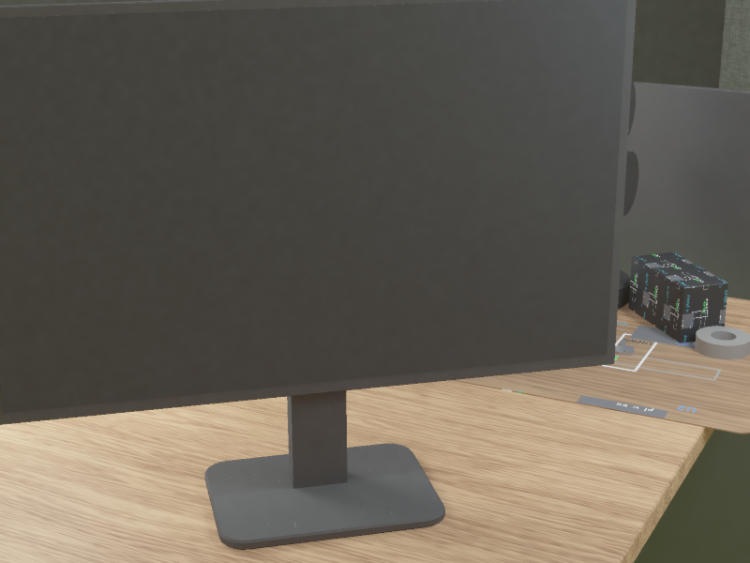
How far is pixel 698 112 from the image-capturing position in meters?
1.930

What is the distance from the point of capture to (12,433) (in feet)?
4.765

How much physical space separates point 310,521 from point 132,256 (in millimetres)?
302

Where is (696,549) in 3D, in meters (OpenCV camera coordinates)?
(0.526, 0.438, 2.143)

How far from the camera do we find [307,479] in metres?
1.306

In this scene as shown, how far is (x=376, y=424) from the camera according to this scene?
4.821 ft

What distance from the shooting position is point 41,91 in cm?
111.7

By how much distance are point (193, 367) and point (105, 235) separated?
0.502 ft

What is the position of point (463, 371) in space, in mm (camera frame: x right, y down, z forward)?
(88, 89, 1298)

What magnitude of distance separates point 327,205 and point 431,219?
102mm

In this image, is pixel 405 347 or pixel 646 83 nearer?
pixel 405 347

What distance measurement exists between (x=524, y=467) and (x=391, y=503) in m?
0.169

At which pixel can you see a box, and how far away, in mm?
(676, 295), 1688 mm

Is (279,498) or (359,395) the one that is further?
(359,395)

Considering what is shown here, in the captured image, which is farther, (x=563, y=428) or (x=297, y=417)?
(x=563, y=428)

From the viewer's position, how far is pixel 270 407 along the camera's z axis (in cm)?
151.3

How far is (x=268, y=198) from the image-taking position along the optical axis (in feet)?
3.917

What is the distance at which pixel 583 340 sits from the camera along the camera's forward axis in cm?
131.7
